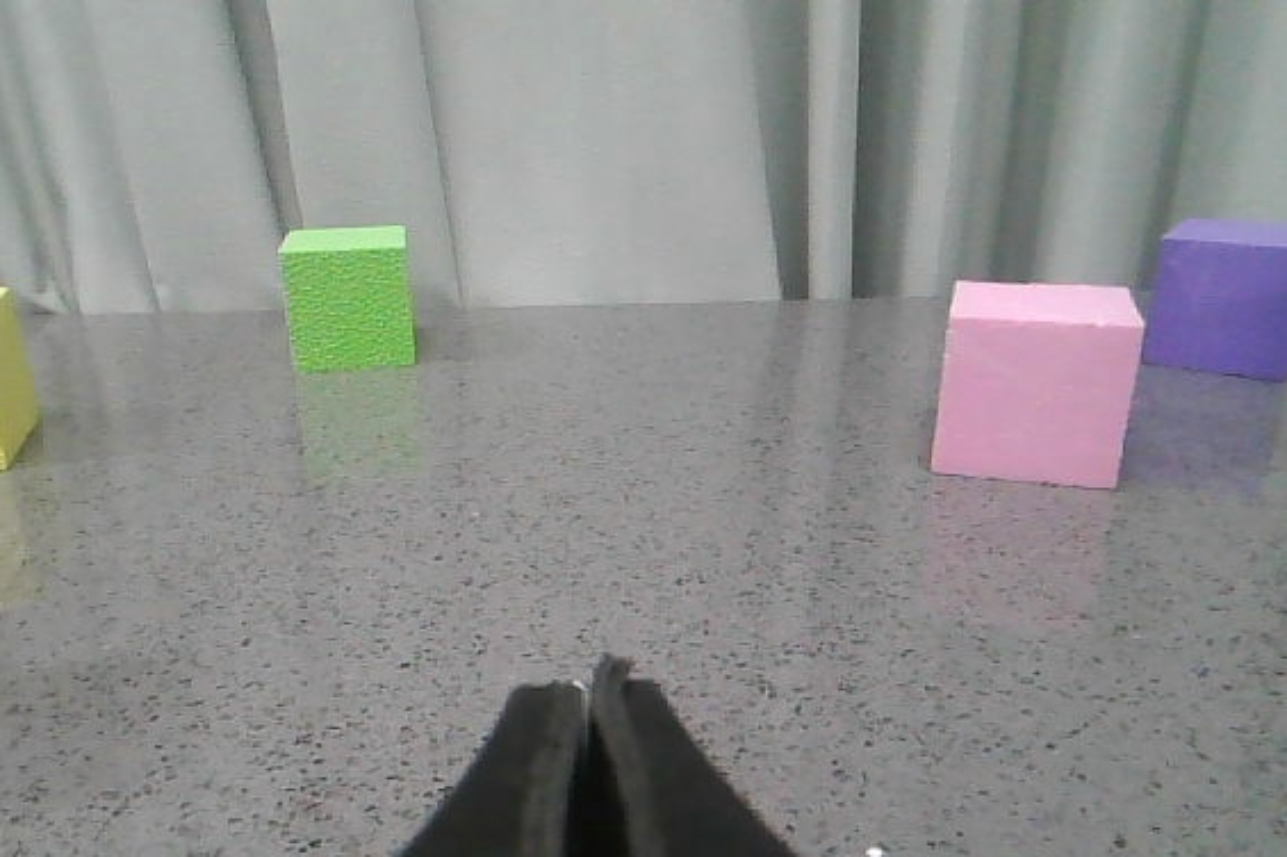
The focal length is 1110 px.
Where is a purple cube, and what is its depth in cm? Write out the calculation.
Pixel: (1231, 295)
Edges: (1219, 373), (1241, 221)
Apparent size = √((1241 − 1219)² + (373 − 221)²) = 154 px
Real size ≈ 7.1 cm
Distance from the camera = focal length × real size ÷ apparent size = 1110 × 7.1 ÷ 154 = 51.2 cm
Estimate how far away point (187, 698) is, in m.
0.291
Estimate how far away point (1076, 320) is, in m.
0.382
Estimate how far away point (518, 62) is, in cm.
64.5
